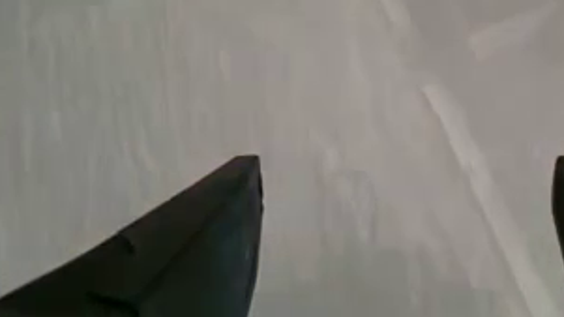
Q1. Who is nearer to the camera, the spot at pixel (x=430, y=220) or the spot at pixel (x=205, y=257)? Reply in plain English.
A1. Looks like the spot at pixel (x=205, y=257).

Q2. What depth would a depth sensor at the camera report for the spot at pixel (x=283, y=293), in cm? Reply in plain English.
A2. It's about 24.5 centimetres away.

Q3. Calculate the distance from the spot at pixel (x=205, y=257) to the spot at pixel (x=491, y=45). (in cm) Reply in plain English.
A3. 21.0 centimetres

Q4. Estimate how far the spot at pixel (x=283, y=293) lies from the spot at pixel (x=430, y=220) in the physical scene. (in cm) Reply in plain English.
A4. Best guess: 6.4 centimetres.

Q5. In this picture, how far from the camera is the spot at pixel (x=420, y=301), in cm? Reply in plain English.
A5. Somewhere near 23.6 centimetres.

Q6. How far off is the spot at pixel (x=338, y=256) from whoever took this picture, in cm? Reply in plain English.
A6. Depth: 24.4 centimetres.

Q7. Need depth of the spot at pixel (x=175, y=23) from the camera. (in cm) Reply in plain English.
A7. Maybe 27.5 centimetres.

